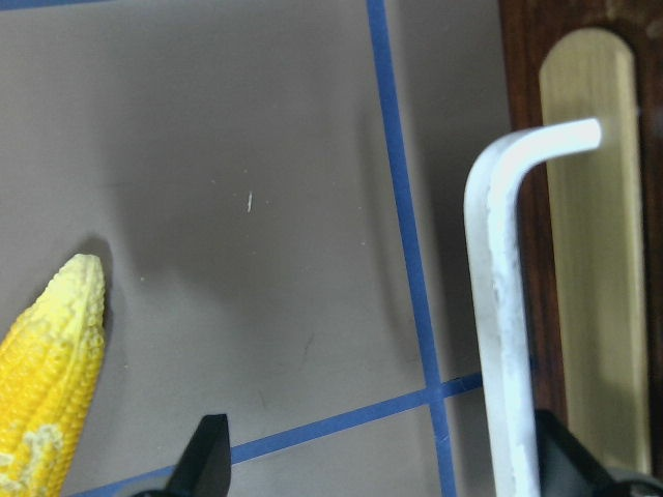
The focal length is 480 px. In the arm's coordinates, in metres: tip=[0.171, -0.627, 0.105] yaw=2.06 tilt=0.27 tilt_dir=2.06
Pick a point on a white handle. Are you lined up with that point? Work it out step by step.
White handle: pixel (500, 168)
Where the gripper would land: (305, 334)
Gap right in the picture ~ 0.016 m
Gap up in the picture ~ 0.081 m
Picture right, in the arm's axes = (cos(yaw), sin(yaw)) = (cos(2.06), sin(2.06)) = (-0.470, 0.883)
Picture up, in the arm's axes = (-sin(yaw), cos(yaw)) = (-0.883, -0.470)
Move = gap right * picture right + gap up * picture up = 0.016 * (-0.470, 0.883) + 0.081 * (-0.883, -0.470) = (-0.079, -0.024) m
Target = tip + move = (0.171, -0.627) + (-0.079, -0.024) = (0.092, -0.651) m
Distance to move = sqrt((-0.079)**2 + (-0.024)**2) = 0.083 m
Lined up (within 0.02 m)? 0.083 >= 0.02, so no
